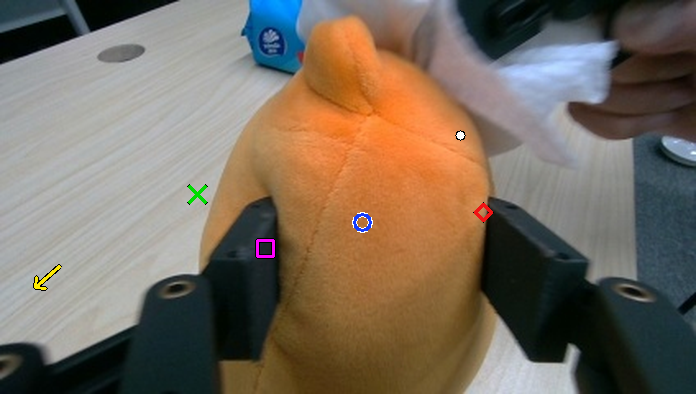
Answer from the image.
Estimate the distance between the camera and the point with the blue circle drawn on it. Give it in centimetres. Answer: Estimated at 8.3 centimeters.
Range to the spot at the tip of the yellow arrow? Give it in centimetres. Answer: About 19.8 centimeters from the camera.
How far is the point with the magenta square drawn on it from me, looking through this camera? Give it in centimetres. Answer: It's about 7.4 centimeters away.
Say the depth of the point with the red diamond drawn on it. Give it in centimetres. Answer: Looks like 8.9 centimeters.
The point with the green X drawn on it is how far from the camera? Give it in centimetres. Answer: 25.0 centimeters or so.
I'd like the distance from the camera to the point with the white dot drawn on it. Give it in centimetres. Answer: Approximately 8.8 centimeters.
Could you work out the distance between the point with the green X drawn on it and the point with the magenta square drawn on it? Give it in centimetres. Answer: About 19.7 centimeters apart.
